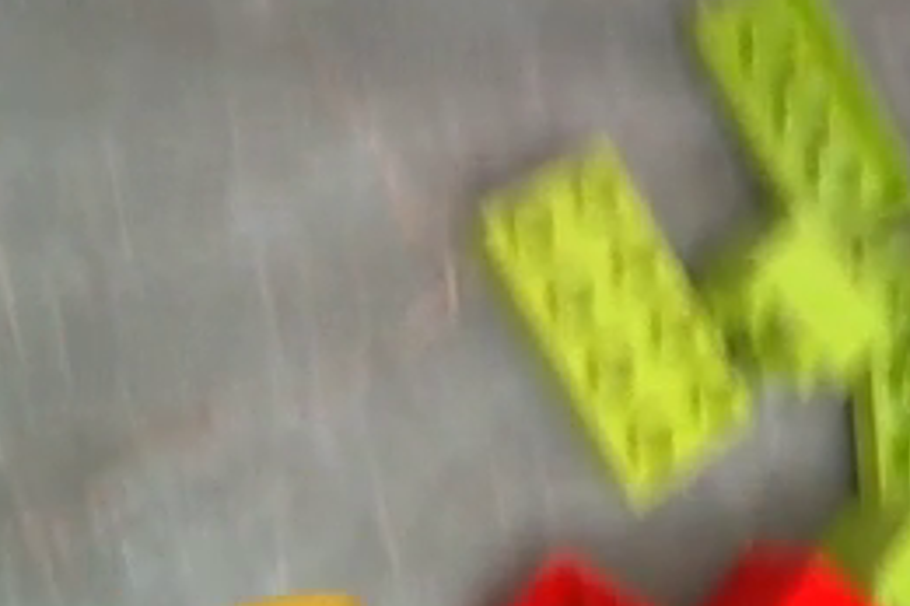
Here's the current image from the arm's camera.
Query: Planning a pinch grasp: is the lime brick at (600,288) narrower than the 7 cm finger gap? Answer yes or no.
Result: yes
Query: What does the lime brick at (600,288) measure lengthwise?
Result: roughly 6.7 cm
